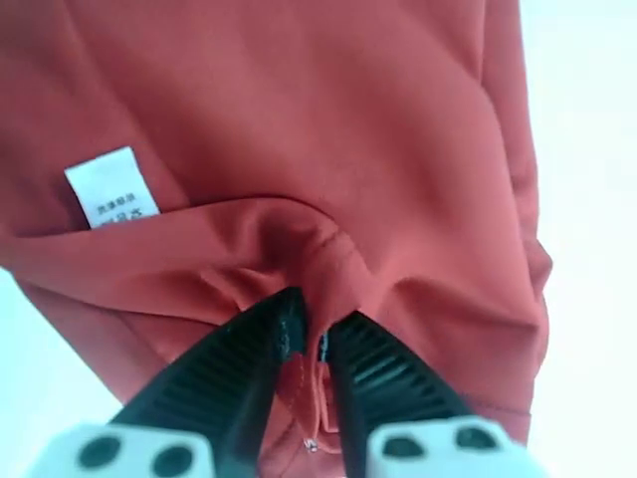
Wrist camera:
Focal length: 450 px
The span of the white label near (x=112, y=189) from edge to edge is 1.9cm.
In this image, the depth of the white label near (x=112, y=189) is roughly 12.7cm.
